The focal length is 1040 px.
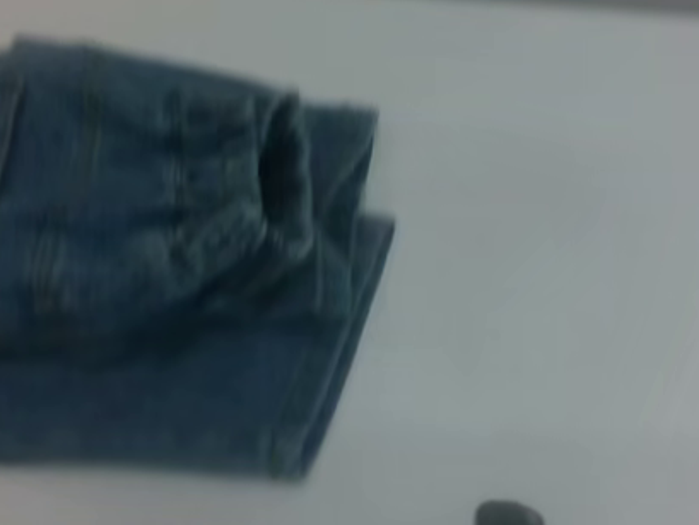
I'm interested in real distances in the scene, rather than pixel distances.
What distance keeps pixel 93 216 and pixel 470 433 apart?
0.227 m

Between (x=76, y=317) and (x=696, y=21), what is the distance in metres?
0.494

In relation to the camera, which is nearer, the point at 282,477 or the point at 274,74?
the point at 282,477

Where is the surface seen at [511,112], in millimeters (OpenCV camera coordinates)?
(107, -99, 688)

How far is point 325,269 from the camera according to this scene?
1.851 feet

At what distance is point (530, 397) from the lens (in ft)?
1.747

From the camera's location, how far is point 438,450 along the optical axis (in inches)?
20.09

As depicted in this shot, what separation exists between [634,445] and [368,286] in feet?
0.541

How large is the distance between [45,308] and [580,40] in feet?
1.388

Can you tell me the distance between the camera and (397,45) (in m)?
0.736

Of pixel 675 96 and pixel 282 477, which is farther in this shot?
pixel 675 96

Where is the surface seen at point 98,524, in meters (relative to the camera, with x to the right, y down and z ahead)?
(-0.116, 0.121, 0.482)

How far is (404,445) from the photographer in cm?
51.2

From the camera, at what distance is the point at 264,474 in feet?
1.617

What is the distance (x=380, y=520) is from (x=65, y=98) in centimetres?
30.2

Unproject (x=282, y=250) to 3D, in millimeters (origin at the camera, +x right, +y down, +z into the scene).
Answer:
(-35, -6, 554)

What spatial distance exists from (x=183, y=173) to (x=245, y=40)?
20.5cm

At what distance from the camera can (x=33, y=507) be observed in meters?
0.488

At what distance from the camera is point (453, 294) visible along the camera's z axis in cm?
57.9

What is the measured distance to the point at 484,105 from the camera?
692 mm
